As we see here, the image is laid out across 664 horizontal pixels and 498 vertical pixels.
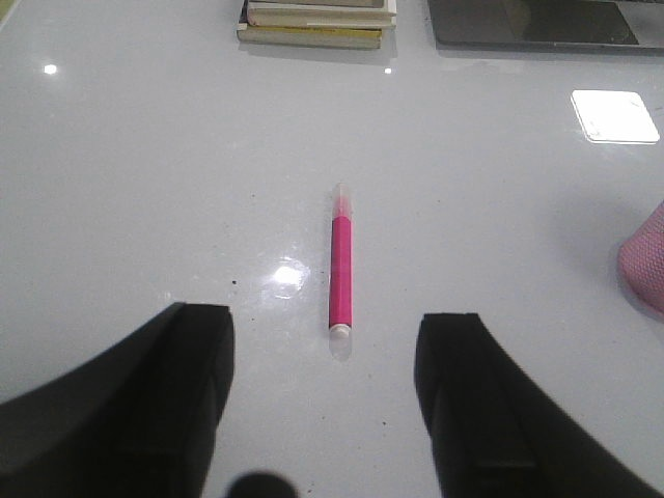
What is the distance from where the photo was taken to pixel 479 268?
0.39 meters

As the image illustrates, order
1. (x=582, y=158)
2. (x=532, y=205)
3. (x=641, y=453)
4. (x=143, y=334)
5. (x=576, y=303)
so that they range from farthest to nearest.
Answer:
(x=582, y=158), (x=532, y=205), (x=576, y=303), (x=641, y=453), (x=143, y=334)

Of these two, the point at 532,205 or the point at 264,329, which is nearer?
the point at 264,329

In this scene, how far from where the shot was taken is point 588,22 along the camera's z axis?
580 mm

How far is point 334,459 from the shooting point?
0.31 meters

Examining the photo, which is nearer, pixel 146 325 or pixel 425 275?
pixel 146 325

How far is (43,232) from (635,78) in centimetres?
58.1

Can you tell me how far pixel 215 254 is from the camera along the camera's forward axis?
39.2cm

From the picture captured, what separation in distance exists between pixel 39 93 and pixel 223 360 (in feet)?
1.63

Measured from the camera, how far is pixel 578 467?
2.79 inches

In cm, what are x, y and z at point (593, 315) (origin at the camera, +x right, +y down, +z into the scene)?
(18.8, 6.5, 36.9)

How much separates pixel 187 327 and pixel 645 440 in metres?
0.33

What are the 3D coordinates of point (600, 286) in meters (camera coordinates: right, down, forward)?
(0.200, 0.046, 0.384)

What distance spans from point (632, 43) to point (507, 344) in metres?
0.41

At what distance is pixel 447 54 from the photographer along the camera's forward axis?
552 millimetres

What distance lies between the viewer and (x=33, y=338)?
1.137ft

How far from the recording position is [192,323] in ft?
0.34

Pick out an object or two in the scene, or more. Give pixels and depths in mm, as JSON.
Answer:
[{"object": "pink holder", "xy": [645, 265], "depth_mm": 363}]
